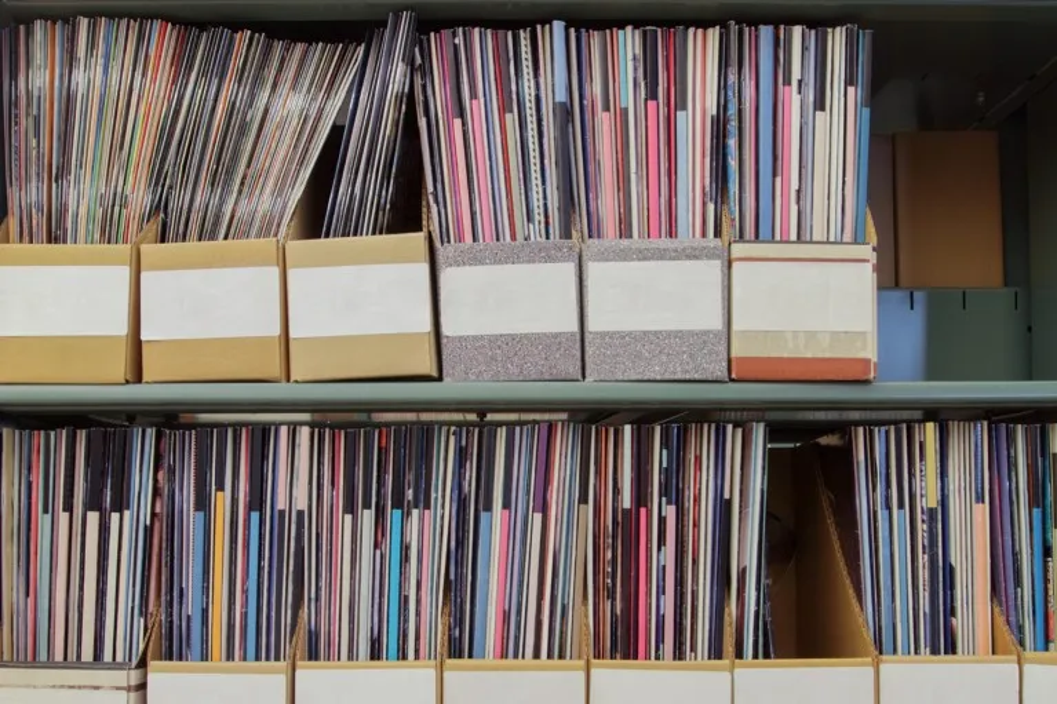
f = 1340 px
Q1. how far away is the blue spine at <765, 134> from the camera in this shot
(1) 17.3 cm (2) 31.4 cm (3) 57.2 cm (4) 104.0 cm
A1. (4) 104.0 cm

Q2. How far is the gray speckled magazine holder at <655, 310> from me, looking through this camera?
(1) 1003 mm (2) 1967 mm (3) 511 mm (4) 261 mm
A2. (1) 1003 mm

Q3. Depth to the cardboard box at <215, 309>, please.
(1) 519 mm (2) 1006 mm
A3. (2) 1006 mm

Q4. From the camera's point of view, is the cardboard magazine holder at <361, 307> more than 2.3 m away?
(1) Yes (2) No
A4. (2) No

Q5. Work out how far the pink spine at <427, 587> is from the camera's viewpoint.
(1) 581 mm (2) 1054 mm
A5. (2) 1054 mm

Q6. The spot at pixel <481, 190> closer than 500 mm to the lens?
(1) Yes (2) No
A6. (2) No

